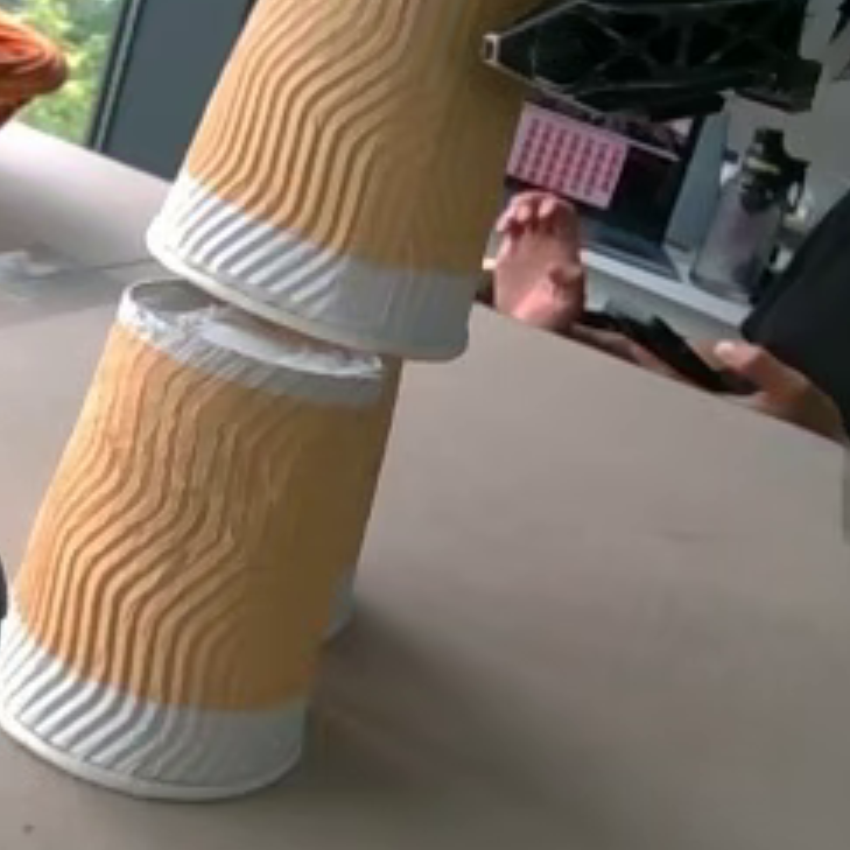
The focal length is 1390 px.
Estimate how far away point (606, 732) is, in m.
0.347
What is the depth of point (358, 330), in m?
0.263
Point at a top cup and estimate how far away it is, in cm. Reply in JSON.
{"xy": [337, 194], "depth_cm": 25.9}
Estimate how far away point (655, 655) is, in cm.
40.5
